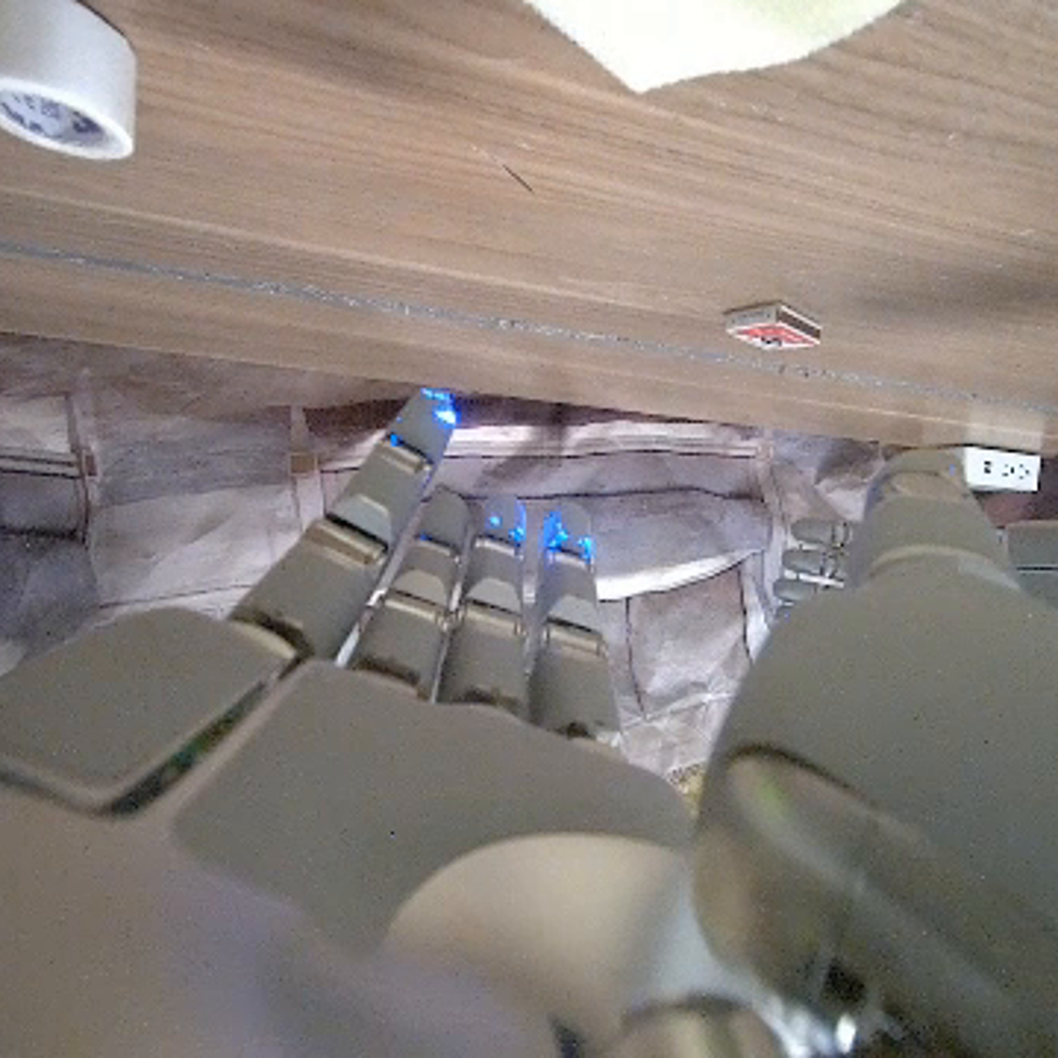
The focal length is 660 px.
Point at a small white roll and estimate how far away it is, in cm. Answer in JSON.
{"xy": [54, 60], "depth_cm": 18.1}
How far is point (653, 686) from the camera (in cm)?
83.5
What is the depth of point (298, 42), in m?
0.193
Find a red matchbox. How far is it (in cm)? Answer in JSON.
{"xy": [777, 324], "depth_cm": 38.5}
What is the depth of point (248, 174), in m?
0.273
